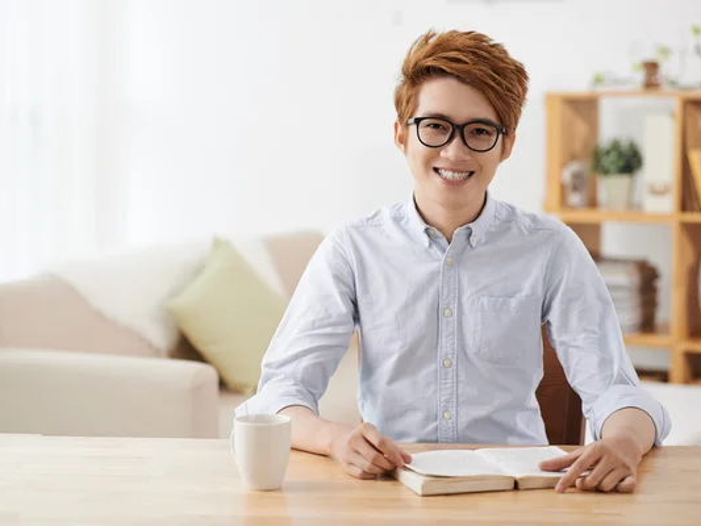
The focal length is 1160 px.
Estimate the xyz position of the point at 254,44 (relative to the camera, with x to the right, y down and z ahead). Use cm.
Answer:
(-42, -95, 502)

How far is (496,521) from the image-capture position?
4.17ft

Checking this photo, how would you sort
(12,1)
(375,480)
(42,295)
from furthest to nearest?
1. (12,1)
2. (42,295)
3. (375,480)

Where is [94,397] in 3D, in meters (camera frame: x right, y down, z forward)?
(-0.60, 0.32, 2.71)

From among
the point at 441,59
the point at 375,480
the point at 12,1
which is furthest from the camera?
the point at 12,1

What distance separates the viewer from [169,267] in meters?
3.50

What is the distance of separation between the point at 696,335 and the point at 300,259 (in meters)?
1.58

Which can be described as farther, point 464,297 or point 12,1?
point 12,1

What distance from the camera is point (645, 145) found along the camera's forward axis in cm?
442

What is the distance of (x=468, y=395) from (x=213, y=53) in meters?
3.55

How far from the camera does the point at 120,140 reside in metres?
5.10

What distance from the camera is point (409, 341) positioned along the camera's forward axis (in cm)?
180

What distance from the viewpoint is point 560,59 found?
183 inches

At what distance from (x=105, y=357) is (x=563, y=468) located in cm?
159

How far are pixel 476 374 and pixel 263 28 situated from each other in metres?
3.48

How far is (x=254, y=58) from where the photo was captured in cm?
503

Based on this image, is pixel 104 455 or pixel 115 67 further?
pixel 115 67

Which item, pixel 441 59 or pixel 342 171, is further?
pixel 342 171

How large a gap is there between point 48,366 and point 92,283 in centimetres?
50

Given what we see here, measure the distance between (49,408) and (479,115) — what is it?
57.3 inches

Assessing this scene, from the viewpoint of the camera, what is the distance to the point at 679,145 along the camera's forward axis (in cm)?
428

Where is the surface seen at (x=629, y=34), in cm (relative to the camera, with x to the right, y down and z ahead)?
(110, -90, 458)

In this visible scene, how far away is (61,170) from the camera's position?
15.0 ft
